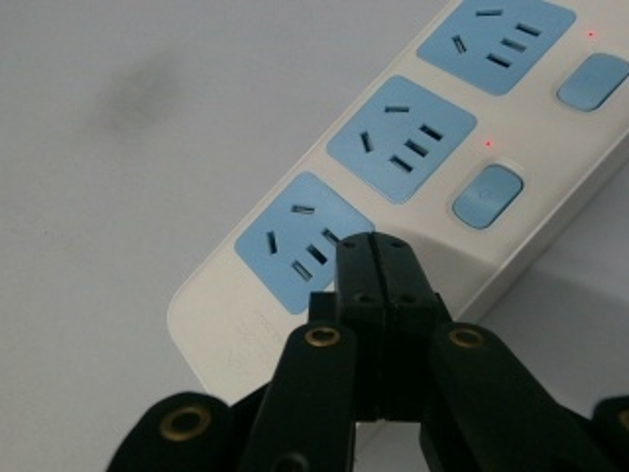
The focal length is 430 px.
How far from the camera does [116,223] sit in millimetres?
201

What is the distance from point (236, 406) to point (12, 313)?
0.20 m

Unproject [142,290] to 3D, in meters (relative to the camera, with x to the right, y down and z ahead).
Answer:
(-0.071, 0.023, 0.180)

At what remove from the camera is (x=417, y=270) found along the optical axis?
84 mm

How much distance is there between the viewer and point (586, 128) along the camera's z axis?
10.7 centimetres

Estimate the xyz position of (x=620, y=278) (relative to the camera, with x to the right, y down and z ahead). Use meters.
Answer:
(0.085, 0.012, 0.116)

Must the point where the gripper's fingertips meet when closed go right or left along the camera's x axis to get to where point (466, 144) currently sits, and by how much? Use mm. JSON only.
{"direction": "right", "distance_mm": 30}

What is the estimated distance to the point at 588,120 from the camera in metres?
0.11

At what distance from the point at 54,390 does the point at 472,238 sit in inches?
6.97

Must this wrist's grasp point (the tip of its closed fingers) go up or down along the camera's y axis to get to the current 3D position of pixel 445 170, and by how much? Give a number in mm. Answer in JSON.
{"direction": "up", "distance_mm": 25}

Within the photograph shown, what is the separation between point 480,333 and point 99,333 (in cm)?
16.4

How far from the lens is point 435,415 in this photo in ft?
0.22

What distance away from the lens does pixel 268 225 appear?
0.13 meters

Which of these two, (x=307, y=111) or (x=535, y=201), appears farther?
(x=307, y=111)

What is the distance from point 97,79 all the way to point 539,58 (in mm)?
237

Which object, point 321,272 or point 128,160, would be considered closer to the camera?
point 321,272

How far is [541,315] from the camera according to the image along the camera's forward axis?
12.0cm

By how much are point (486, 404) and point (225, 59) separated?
205 millimetres

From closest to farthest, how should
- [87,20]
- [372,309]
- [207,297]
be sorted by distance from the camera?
[372,309] < [207,297] < [87,20]

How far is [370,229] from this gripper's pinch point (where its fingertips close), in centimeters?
1.1

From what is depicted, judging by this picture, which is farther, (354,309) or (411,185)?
(411,185)

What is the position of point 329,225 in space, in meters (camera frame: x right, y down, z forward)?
(0.004, -0.003, 0.124)

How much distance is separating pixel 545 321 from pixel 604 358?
1.7 centimetres

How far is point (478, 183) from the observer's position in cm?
11.2

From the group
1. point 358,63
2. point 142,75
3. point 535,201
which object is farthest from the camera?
point 142,75

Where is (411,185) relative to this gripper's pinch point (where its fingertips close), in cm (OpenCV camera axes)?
(1.5, -2.0, 0.7)

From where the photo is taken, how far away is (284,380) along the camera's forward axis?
6.1 centimetres
